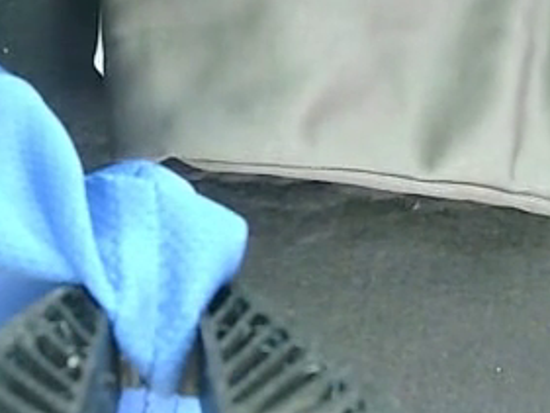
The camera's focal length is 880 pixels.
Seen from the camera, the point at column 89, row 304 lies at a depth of 12.0 cm.
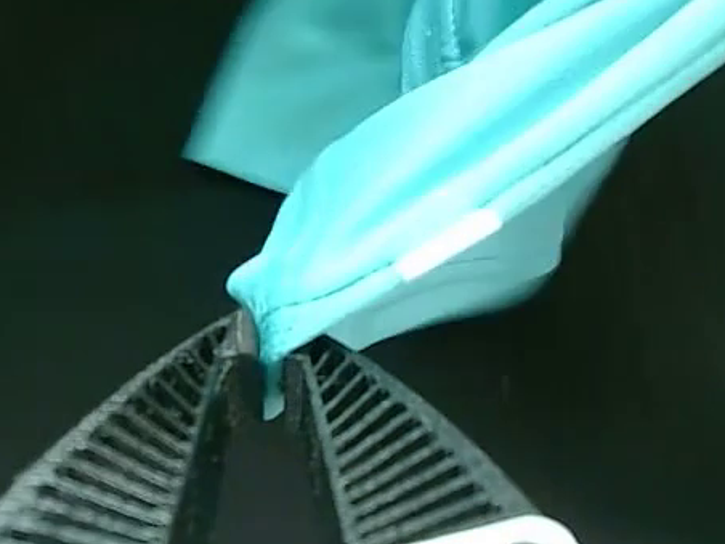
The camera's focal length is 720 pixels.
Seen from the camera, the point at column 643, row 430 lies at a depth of 29.6 cm.
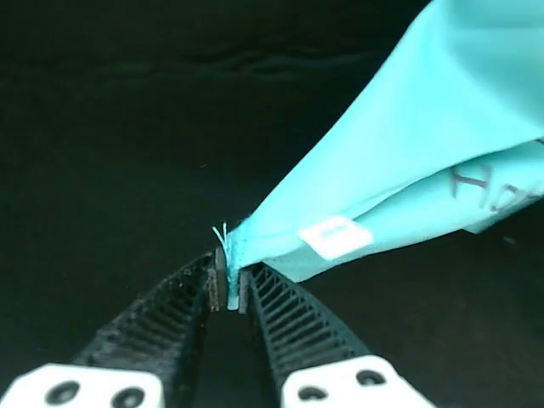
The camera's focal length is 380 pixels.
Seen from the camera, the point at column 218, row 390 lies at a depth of 24.9 cm.
